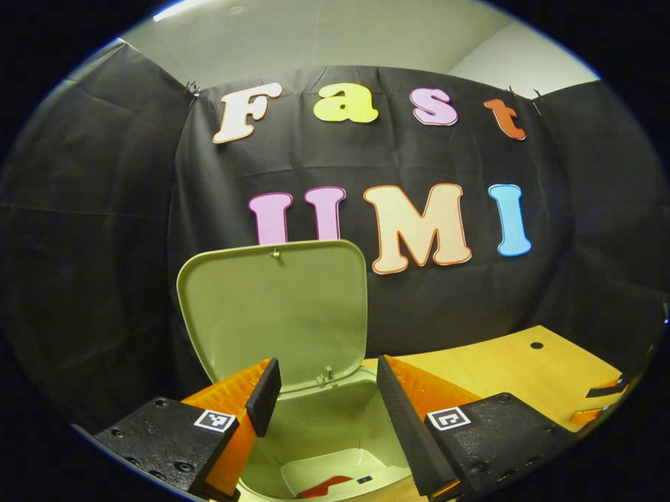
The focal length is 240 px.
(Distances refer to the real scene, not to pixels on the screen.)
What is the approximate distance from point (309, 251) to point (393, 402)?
0.537 ft

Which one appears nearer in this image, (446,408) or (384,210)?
(446,408)

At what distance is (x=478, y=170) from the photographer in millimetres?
651

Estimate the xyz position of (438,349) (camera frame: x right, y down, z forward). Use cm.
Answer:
(36.8, 39.3, 69.0)

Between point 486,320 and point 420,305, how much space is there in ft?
0.93

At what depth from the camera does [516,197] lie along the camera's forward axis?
63.0cm

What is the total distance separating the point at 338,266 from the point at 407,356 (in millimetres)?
627

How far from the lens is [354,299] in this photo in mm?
242

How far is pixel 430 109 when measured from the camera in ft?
2.15

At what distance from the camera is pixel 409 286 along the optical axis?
0.68 meters

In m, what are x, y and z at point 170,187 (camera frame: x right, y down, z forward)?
(-0.612, -0.275, 0.676)

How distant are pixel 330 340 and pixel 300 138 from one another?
0.69 meters

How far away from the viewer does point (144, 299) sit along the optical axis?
1.720 ft

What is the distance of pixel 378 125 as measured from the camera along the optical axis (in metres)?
0.67

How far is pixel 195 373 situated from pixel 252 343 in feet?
2.60

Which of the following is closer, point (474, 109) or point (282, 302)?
point (282, 302)

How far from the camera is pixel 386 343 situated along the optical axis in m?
0.70

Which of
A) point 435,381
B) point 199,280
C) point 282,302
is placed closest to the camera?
point 435,381

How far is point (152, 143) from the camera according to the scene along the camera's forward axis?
20.56 inches

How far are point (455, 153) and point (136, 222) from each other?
1.07 metres

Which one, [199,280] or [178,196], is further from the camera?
[178,196]

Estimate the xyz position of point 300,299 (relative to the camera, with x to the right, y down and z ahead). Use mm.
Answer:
(-34, 54, 222)

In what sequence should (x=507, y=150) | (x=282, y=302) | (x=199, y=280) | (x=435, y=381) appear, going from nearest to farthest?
(x=435, y=381)
(x=199, y=280)
(x=282, y=302)
(x=507, y=150)
